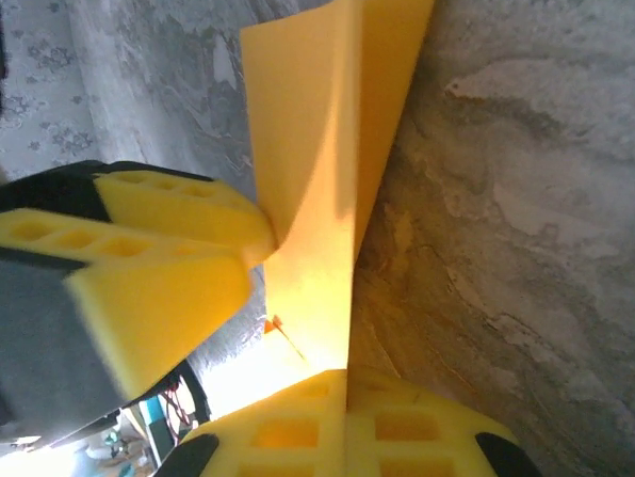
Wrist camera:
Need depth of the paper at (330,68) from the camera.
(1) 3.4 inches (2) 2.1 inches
1
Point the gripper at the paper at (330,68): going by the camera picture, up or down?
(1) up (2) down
1
